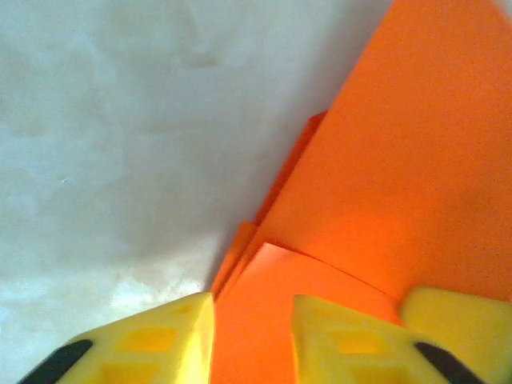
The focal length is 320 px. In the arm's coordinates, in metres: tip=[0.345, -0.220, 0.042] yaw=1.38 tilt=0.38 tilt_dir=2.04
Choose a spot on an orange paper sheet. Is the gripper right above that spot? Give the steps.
Orange paper sheet: pixel (395, 195)
Spot straight below the gripper: (233, 272)
Offset right in the image: about 0.066 m
Offset up in the image: about 0.026 m
Image right, in the arm's axes = (cos(yaw), sin(yaw)) = (cos(1.38), sin(1.38)) = (0.190, 0.982)
Image up, in the arm's axes = (-sin(yaw), cos(yaw)) = (-0.982, 0.190)
Move = offset right * image right + offset up * image up = 0.066 * (0.190, 0.982) + 0.026 * (-0.982, 0.190) = (-0.013, 0.070) m
Target = tip + move = (0.345, -0.220) + (-0.013, 0.070) = (0.332, -0.150) m
Length of the move = sqrt((-0.013)^2 + 0.070^2) = 0.071 m
Lined up (within 0.02 m)? 0.071 >= 0.02, so no
